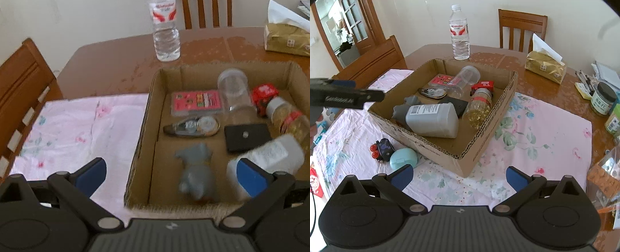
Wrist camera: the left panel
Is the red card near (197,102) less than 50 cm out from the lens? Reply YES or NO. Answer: YES
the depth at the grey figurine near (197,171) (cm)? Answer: 22.6 cm
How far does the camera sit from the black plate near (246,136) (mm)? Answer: 283 mm
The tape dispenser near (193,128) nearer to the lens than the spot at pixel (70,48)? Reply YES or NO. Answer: YES
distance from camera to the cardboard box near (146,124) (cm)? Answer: 28.1 cm
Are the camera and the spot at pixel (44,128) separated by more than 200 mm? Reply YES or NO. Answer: YES
